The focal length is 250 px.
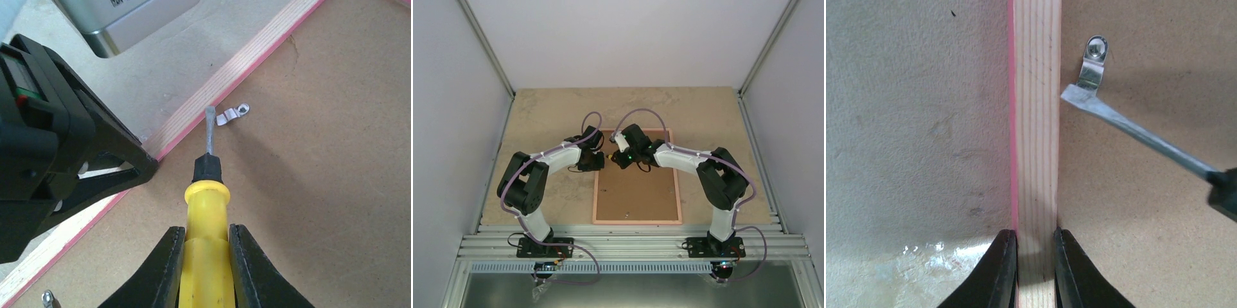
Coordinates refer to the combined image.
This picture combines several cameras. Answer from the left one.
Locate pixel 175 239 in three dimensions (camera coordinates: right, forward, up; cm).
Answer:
(-0.9, 7.7, -2.7)

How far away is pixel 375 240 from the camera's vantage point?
0.126 metres

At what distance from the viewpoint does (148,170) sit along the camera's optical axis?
15.1cm

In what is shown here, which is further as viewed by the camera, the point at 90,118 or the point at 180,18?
the point at 180,18

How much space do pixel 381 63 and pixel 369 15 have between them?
3.5cm

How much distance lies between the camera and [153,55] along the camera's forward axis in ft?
0.661

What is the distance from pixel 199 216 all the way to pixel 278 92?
0.331ft

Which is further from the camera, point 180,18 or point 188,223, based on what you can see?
point 180,18

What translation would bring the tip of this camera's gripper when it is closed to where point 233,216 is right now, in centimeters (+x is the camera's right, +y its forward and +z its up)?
(1.6, 5.1, -0.4)

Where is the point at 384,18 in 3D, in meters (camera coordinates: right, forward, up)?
(0.110, 0.153, 0.083)

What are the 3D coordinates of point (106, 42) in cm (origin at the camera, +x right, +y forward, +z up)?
(-3.0, 7.4, 3.3)

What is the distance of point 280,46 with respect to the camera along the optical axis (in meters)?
0.166

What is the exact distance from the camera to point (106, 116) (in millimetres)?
106

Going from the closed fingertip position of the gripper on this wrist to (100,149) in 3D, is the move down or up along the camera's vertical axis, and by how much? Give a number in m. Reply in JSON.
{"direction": "up", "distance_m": 0.035}

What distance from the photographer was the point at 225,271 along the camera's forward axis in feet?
0.262

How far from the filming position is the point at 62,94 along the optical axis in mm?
82

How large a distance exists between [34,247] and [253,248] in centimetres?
17.8

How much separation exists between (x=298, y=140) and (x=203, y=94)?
6.7cm

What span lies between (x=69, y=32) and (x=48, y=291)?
21.4cm

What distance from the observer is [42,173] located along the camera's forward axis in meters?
0.064

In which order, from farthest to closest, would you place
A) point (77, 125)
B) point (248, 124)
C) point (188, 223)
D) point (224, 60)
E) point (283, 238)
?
point (224, 60) → point (248, 124) → point (283, 238) → point (188, 223) → point (77, 125)

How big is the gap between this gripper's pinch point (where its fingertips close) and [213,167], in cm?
3.1

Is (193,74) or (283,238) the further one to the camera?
(193,74)

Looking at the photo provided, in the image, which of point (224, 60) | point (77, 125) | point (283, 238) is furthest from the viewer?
point (224, 60)

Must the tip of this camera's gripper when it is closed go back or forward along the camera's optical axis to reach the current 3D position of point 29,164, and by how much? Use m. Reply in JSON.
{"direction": "back", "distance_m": 0.035}

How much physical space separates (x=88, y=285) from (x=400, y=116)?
211 millimetres

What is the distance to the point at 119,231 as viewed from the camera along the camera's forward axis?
0.161 metres
